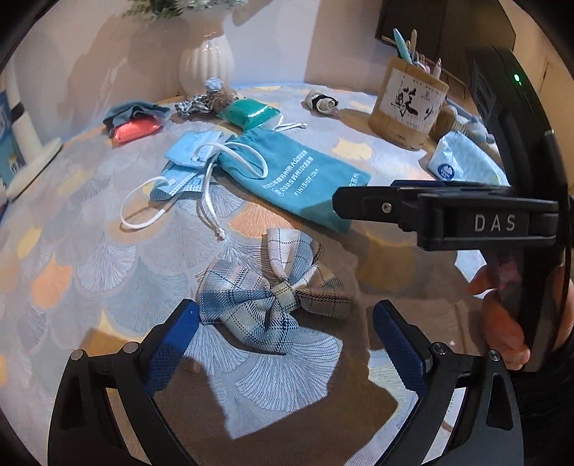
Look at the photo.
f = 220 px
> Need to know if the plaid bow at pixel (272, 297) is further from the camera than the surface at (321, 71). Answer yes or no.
no
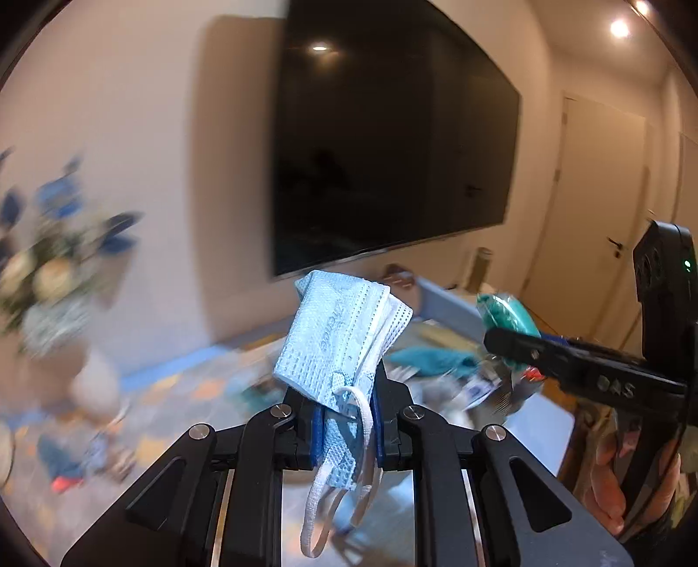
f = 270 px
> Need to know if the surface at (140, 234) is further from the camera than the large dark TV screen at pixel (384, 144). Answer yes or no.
no
